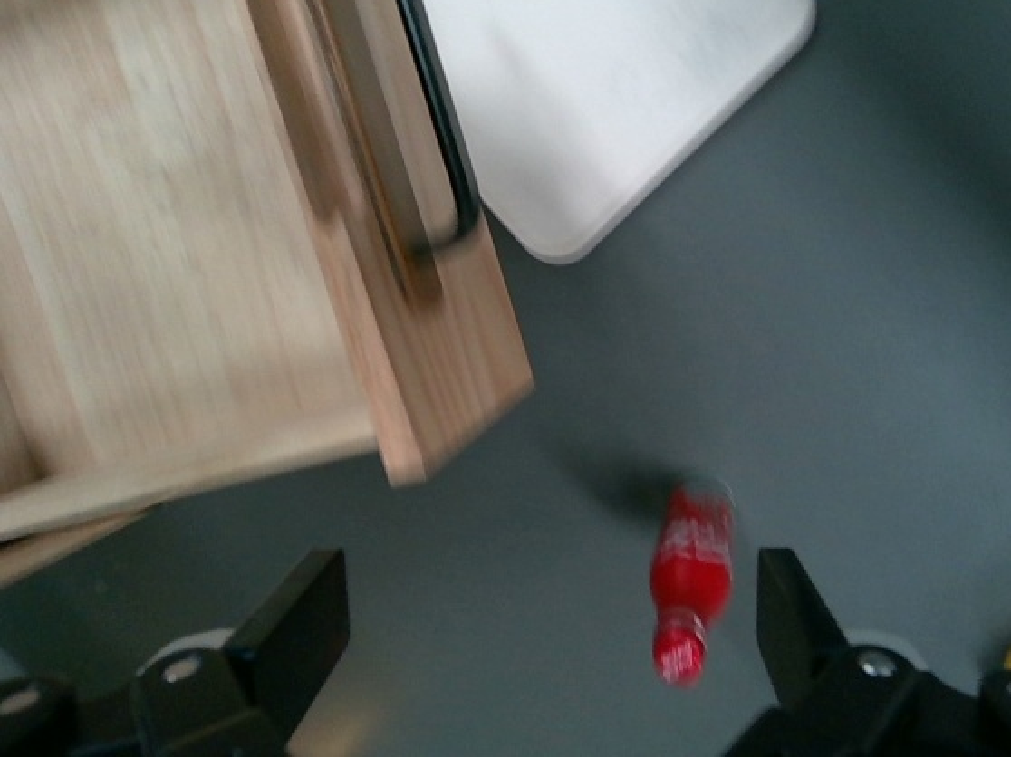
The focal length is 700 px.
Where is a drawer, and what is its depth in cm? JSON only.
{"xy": [243, 299], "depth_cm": 33.8}
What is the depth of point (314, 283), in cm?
32.4
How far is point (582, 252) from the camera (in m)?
0.535
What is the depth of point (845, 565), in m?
0.534
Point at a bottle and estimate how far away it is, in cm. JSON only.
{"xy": [694, 547], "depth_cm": 43.8}
